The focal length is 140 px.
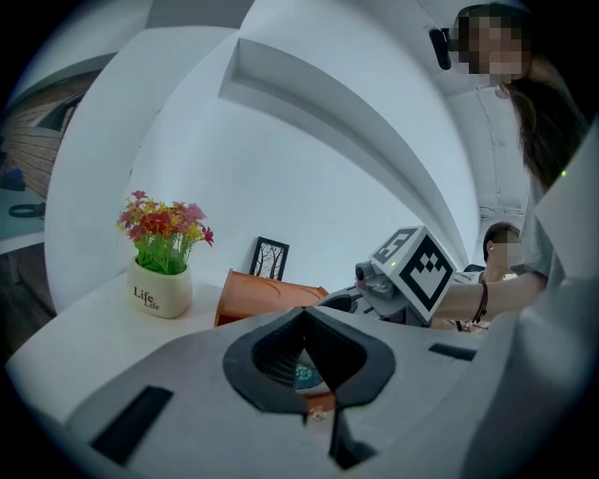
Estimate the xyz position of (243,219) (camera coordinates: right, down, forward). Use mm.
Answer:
(-183, -61, 438)

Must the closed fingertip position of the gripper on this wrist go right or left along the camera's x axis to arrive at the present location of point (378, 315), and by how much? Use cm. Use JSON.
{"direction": "right", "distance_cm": 6.3}

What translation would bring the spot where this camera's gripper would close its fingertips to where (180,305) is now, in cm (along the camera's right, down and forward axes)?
(-21.8, 6.5, 7.9)

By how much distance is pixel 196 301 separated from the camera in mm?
247

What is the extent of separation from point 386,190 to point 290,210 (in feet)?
1.788

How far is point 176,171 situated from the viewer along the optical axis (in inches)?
12.98

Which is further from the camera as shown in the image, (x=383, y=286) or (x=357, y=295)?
(x=357, y=295)

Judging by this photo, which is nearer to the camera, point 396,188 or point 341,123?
point 341,123

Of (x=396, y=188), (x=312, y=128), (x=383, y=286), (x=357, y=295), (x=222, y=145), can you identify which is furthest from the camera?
(x=396, y=188)

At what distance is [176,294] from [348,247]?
60.7cm

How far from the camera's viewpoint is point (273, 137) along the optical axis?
43.0 cm

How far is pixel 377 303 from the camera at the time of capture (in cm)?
12.2

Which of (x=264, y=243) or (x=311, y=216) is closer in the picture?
(x=264, y=243)

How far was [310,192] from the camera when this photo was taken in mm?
511

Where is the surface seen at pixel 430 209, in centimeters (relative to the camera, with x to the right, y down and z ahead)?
(107.6, -24.1, 90.7)

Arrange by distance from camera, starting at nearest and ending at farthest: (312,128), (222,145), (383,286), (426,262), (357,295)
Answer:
1. (426,262)
2. (383,286)
3. (357,295)
4. (222,145)
5. (312,128)

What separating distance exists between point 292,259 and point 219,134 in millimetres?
506

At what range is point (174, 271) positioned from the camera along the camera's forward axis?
19.2 cm

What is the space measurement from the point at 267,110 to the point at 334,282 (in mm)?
745

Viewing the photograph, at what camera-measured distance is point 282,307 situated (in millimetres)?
244

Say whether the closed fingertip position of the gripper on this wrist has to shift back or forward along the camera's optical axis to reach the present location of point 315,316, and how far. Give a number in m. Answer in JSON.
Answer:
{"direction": "back", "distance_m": 0.020}

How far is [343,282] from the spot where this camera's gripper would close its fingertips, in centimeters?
58.0

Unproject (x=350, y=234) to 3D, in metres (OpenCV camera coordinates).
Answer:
(0.224, -0.017, 0.608)

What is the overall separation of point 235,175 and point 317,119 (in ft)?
1.324

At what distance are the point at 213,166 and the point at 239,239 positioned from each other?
0.247 m

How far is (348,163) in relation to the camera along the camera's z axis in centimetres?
55.5

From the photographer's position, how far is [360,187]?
59.7cm
